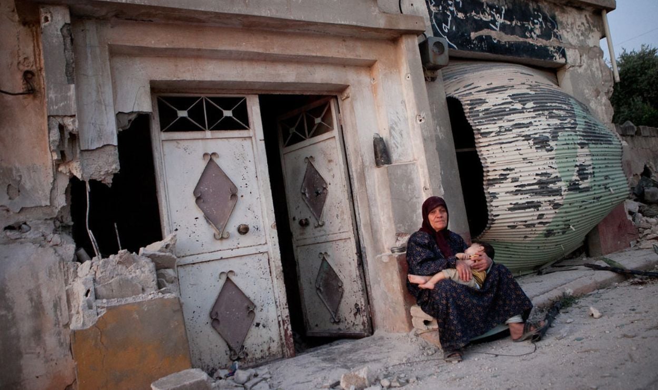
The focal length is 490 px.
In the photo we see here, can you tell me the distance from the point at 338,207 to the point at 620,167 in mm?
3693

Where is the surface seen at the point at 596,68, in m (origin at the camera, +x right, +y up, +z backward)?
(3.98, 1.88, -7.27)

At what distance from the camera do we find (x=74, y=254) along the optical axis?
330 centimetres

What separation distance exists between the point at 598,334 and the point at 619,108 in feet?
52.9

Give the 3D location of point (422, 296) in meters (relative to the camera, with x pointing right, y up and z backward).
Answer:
(0.75, -0.82, -3.91)

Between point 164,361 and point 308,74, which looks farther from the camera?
point 308,74

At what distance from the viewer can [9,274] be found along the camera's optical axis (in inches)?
121

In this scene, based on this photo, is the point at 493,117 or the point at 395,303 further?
the point at 493,117

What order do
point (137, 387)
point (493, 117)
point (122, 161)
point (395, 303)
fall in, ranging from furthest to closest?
point (122, 161)
point (493, 117)
point (395, 303)
point (137, 387)

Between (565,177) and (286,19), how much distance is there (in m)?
3.40

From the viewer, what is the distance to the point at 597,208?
5.66 metres

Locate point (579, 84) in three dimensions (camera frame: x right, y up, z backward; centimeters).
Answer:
(359, 159, -701)

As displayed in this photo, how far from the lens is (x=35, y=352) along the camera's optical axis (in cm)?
308

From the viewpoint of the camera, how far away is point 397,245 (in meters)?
4.32

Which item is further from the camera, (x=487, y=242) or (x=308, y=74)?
(x=487, y=242)

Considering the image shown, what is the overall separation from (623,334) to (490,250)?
115 centimetres

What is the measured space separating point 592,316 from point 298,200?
2927 mm

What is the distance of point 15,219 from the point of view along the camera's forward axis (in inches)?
126

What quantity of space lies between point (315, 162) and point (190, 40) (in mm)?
1733

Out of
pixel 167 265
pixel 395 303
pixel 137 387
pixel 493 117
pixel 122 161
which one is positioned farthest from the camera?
pixel 122 161

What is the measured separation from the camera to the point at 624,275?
544cm

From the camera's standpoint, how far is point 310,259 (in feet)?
16.8

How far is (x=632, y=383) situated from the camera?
2.66m
